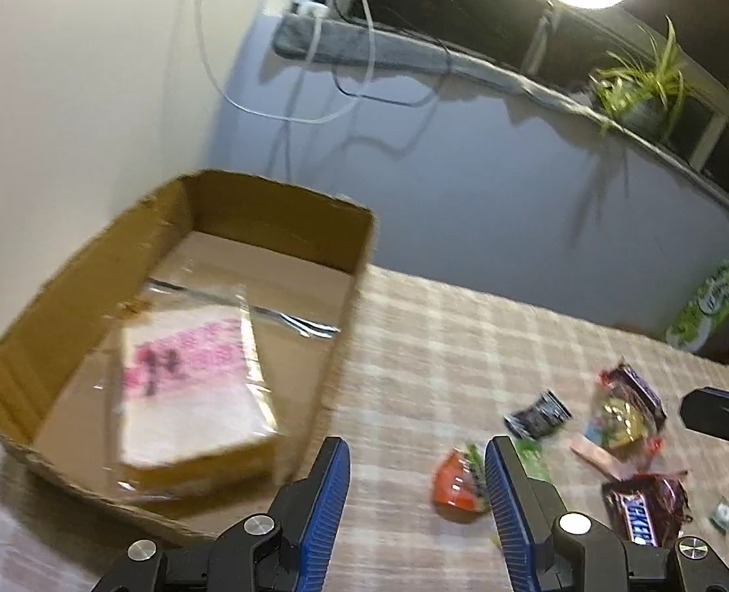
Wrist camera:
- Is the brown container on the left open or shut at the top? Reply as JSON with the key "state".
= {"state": "open"}
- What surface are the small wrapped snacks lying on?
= They are lying on a table covered with a beige and white checked cloth.
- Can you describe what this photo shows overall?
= A gripper with dark, blue-ridged fingers reaches over a table where several small wrapped snacks and sweets are scattered on the right. To the left is a brown box holding a clear-wrapped package with pink printing. Behind the table are a wall and a window ledge with a green plant and hanging cables.
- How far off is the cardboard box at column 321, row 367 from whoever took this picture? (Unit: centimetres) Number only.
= 25.8
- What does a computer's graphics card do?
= It processes and produces the images that are shown on the screen.
